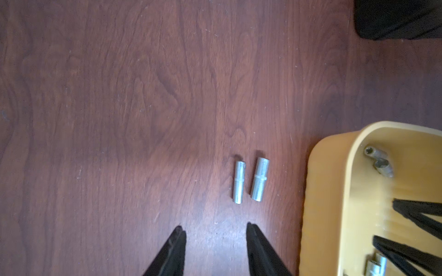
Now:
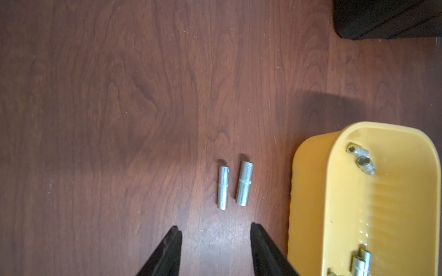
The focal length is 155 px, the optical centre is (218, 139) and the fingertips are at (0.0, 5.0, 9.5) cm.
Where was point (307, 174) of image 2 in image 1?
[324, 172]
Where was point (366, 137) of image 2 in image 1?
[385, 138]
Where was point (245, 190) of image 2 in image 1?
[260, 186]
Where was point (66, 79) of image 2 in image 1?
[97, 74]
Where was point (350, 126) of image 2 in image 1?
[370, 125]
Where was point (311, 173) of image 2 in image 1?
[329, 172]
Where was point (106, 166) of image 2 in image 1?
[129, 156]
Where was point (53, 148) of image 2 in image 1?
[83, 136]
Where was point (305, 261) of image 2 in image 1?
[320, 260]
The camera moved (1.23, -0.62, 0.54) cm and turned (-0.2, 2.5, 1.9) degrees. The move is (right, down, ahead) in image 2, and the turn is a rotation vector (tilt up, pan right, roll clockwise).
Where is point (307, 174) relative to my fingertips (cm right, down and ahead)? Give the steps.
Same point in image 1: (324, 172)
Lens distortion: small
Corrected for the turn = (324, 172) rotated by (0.2, -2.5, -1.9) degrees = (315, 167)
Shift in x = 315 - 307 = 8 px, too small to triangulate
Depth by eye ≈ 17.3 cm
Right of the camera ≈ 9.9 cm
Down from the camera ≈ 3.6 cm
Offset = (right, down, depth) - fingertips = (9.9, 3.6, 17.3) - (0.0, 5.0, 9.5) = (9.9, -1.4, 7.8) cm
Would the fingertips close on that exact spot? no
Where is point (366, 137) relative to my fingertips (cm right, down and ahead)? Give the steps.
Same point in image 1: (385, 138)
Lens distortion: small
Corrected for the turn = (385, 138) rotated by (0.2, -2.5, -1.9) degrees = (371, 132)
Shift in x = 371 - 366 = 5 px, too small to triangulate
Depth by eye ≈ 21.7 cm
Right of the camera = (x - centre x) · depth / focal length = (366 - 218) · 21.7 / 155 = 20.7 cm
Down from the camera = (y - centre y) · depth / focal length = (137 - 139) · 21.7 / 155 = -0.3 cm
Offset = (right, down, depth) - fingertips = (20.7, -0.3, 21.7) - (0.0, 5.0, 9.5) = (20.7, -5.3, 12.2) cm
Would the fingertips close on that exact spot? no
